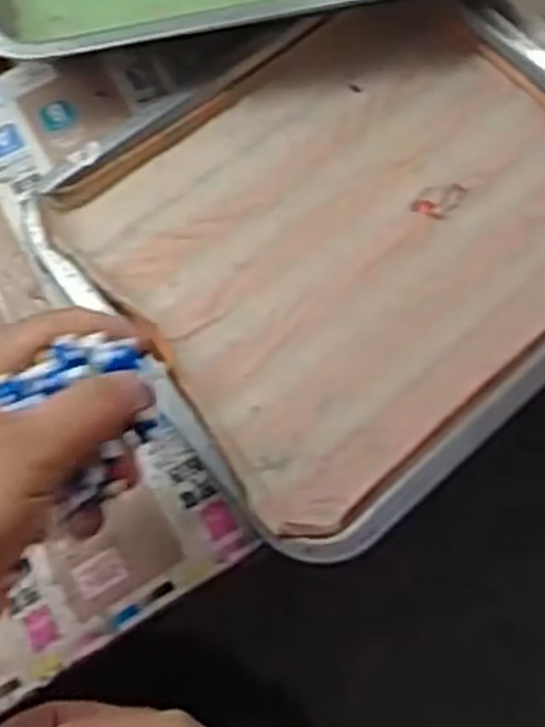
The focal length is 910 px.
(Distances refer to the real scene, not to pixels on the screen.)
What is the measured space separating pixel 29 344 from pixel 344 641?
3.033ft

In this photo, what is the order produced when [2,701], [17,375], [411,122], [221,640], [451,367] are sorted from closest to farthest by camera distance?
1. [17,375]
2. [2,701]
3. [451,367]
4. [411,122]
5. [221,640]

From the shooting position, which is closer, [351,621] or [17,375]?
[17,375]

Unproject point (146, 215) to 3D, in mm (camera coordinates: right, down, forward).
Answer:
(-72, -85, 513)

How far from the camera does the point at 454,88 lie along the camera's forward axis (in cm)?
54.4

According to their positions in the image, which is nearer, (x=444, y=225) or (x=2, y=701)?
(x=2, y=701)

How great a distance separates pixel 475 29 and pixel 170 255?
0.779 feet

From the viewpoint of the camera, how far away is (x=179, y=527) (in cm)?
46.7

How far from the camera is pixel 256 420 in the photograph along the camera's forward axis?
18.75 inches

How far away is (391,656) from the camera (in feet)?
3.973

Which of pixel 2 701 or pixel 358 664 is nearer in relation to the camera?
pixel 2 701

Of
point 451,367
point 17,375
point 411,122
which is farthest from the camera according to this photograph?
point 411,122

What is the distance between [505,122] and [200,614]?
80.2 centimetres

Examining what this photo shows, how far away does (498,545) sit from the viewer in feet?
3.997

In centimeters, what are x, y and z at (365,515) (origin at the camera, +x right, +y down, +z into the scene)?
(4.2, 6.7, 44.5)

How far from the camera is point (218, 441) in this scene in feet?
1.490

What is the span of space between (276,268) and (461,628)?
83.4 centimetres

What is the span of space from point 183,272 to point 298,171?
0.299 feet

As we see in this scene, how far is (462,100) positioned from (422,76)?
29 mm

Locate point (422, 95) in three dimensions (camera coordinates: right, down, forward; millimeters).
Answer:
(92, -164, 544)

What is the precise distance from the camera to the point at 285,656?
118.9 cm

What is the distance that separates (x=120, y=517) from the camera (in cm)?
46.7

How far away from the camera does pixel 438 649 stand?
1218 mm
